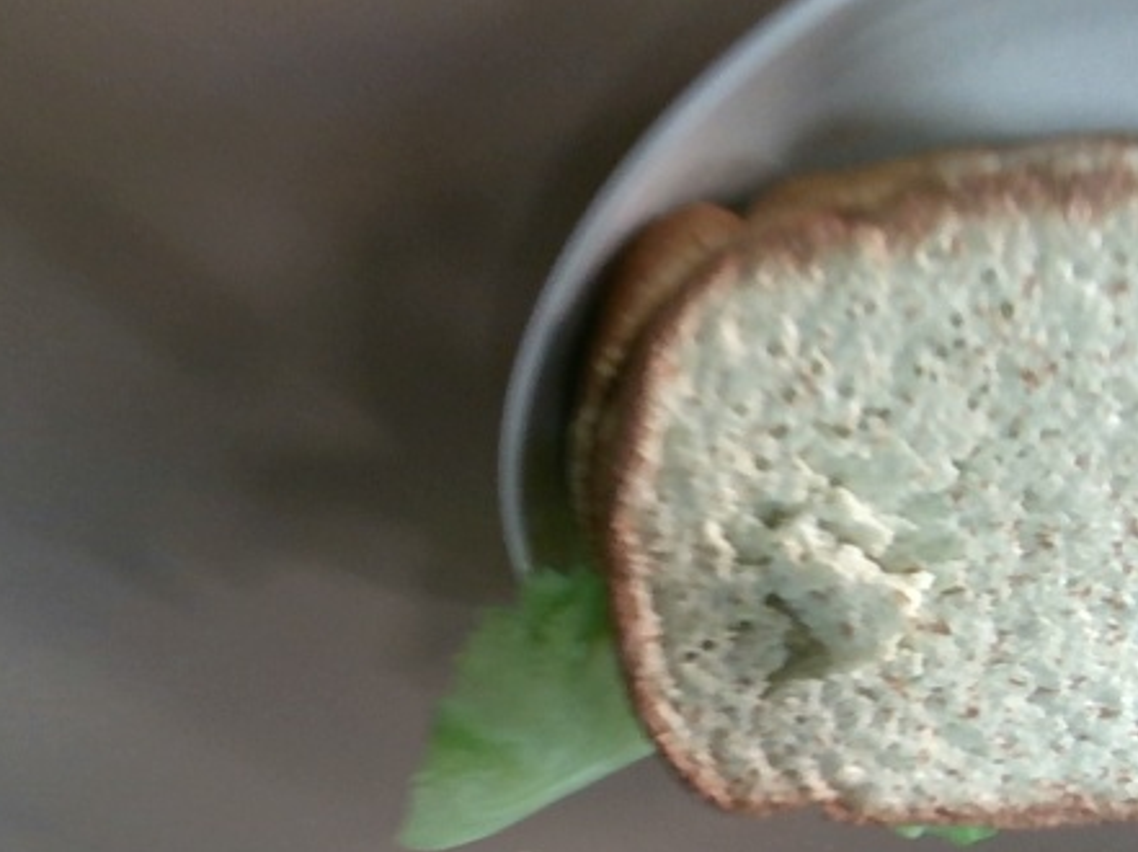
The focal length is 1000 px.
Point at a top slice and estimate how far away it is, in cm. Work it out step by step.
Position in the image: (932, 558)
Endpoints: (935, 179), (935, 819)
Apparent span = 819 - 179 = 640 px
Real span ~ 11.3 cm
Distance from the camera = focal length * real span / apparent span = 1000 * 11.3 / 640 = 17.7 cm
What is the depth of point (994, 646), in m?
0.171
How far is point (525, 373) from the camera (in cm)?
17.6
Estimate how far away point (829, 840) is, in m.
0.312
